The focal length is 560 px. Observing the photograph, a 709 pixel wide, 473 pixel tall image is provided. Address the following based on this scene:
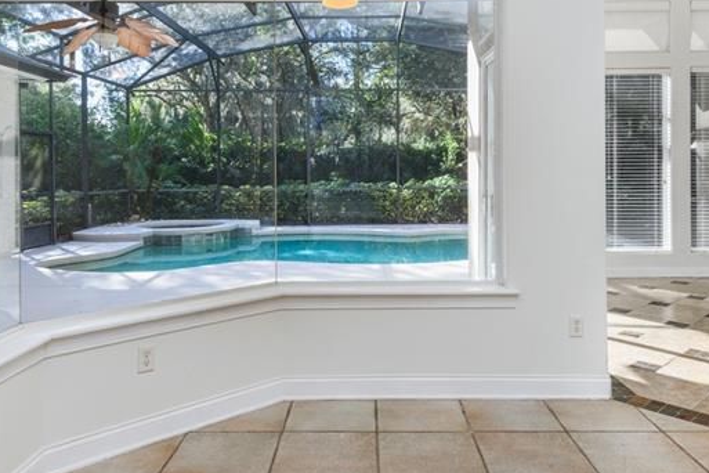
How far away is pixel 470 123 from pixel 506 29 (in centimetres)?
57

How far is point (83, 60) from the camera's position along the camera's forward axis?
258 centimetres

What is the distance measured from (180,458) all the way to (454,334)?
4.94 feet

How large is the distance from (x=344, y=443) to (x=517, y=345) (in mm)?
1113

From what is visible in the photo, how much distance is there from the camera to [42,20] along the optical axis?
7.94ft

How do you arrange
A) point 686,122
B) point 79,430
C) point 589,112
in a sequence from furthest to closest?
point 686,122 → point 589,112 → point 79,430

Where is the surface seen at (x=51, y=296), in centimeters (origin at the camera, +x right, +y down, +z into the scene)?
(-133, 25, 255)

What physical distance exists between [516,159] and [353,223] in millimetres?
993

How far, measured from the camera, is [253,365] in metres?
3.09

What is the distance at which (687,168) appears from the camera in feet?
20.8

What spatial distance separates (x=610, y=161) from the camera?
6.49 metres

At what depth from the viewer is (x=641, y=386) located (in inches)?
133

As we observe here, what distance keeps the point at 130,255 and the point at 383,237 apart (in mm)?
1375

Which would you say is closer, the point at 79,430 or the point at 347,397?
the point at 79,430

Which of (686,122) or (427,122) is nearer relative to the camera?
(427,122)

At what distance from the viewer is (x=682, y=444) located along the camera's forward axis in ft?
8.90

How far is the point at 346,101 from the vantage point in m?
3.22

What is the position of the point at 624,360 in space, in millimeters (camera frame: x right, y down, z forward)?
(1798, 797, 3838)

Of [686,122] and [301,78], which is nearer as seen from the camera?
[301,78]

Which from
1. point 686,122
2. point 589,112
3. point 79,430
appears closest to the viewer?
point 79,430

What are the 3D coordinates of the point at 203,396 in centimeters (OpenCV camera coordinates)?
(-74, 77, 293)

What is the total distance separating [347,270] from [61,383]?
150 cm

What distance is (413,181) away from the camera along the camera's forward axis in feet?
10.9
